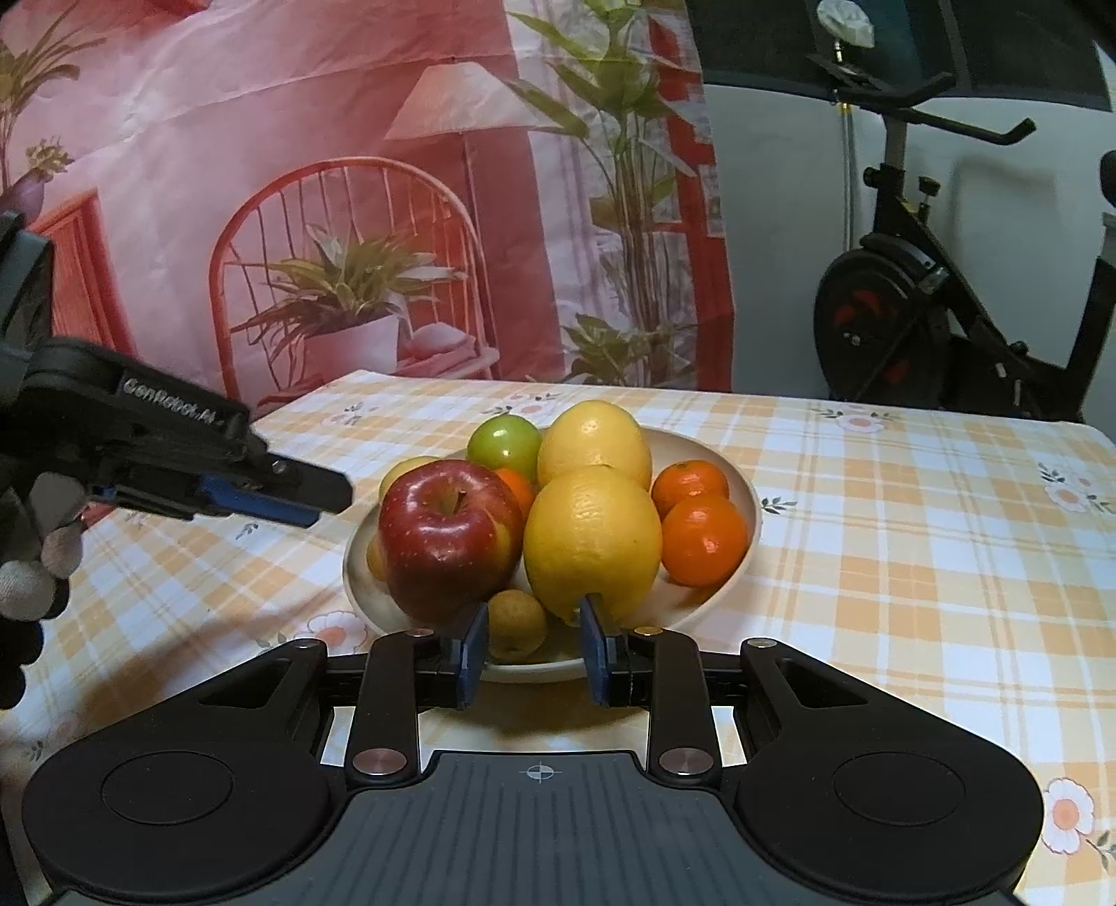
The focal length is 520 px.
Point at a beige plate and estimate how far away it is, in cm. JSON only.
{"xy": [672, 605], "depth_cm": 20.2}
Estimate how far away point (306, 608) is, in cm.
24.5
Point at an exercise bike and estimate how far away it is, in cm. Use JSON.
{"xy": [889, 347], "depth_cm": 97.4}
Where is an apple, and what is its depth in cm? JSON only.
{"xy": [451, 520], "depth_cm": 19.1}
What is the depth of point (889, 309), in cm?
93.5
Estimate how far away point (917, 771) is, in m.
0.044
